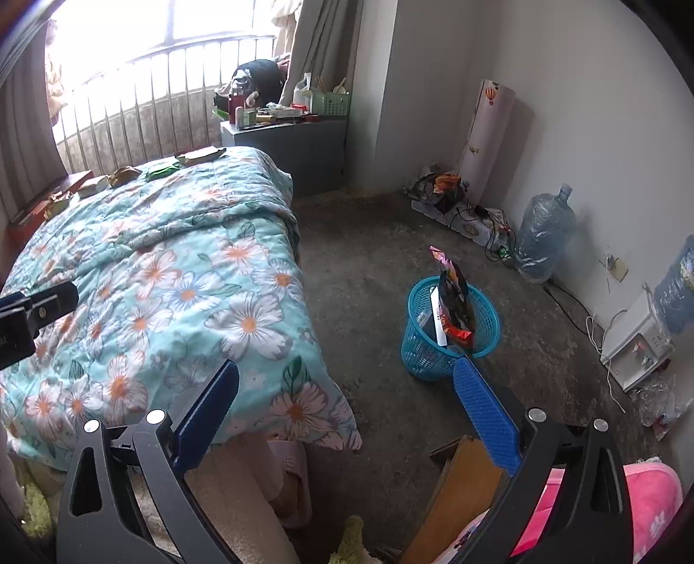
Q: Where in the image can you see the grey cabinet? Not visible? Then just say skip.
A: x=286, y=143
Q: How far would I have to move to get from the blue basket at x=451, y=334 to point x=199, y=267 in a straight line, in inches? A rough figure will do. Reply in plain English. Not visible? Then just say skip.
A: Around 19 in, point to point.
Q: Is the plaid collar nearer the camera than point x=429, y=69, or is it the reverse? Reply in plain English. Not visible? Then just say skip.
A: skip
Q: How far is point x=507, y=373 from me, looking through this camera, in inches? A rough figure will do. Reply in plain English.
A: About 29 in.
